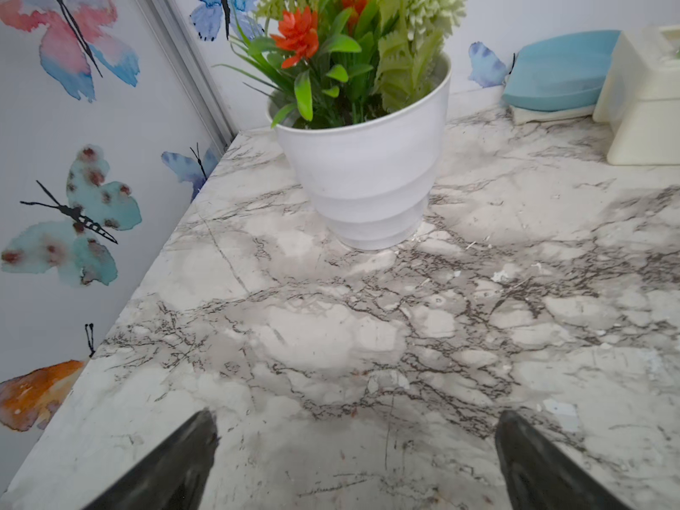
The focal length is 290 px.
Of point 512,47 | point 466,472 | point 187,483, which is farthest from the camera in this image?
point 512,47

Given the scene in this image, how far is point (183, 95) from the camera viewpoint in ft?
1.53

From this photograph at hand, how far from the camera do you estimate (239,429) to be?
18.8cm

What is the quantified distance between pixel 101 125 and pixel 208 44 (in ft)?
0.62

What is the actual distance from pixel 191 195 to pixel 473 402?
1.575 feet

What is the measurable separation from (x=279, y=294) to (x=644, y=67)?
12.85 inches

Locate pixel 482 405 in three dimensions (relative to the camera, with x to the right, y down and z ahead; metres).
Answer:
(0.084, 0.083, 0.163)

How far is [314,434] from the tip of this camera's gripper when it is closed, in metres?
0.10

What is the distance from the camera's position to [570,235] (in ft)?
0.72

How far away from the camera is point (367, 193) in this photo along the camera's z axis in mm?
194

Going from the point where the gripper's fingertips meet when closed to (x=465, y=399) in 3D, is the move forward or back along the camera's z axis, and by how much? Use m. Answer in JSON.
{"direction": "forward", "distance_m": 0.073}

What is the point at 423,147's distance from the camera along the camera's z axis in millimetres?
185

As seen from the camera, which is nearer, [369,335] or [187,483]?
[187,483]

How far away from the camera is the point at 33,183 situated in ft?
0.97

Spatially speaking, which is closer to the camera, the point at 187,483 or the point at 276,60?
the point at 187,483

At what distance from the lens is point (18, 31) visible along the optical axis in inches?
11.32

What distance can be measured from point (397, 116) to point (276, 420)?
0.19 metres

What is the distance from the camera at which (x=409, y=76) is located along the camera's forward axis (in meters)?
0.18

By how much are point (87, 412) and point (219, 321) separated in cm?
11.0

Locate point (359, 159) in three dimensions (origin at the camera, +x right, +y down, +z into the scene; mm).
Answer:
(12, -54, 173)

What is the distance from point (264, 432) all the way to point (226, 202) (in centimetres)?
26.3

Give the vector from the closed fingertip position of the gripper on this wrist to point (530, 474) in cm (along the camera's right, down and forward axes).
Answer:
(4.1, -0.4, -3.0)

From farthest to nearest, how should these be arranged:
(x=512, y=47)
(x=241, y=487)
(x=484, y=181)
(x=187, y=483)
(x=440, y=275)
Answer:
(x=512, y=47)
(x=484, y=181)
(x=440, y=275)
(x=241, y=487)
(x=187, y=483)

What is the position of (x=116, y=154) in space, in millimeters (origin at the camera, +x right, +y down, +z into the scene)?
(-278, -117, 368)

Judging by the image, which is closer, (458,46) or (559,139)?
(559,139)

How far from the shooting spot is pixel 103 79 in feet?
1.17

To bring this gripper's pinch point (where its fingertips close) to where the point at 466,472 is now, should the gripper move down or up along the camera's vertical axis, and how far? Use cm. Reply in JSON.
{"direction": "down", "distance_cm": 5.5}
